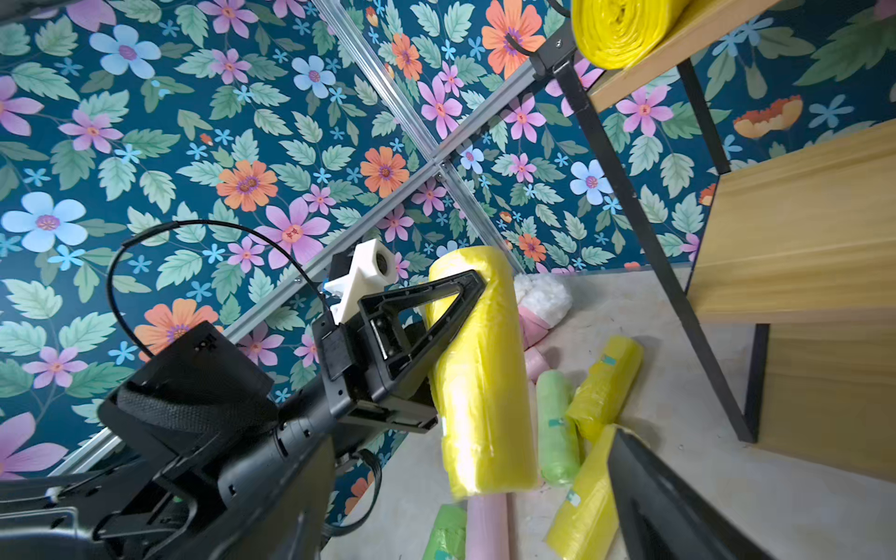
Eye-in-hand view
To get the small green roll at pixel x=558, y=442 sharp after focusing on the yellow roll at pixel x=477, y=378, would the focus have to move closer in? No.
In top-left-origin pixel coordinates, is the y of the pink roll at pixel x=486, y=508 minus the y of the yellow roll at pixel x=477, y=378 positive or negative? Positive.
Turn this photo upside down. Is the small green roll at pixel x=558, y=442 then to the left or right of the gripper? Left.
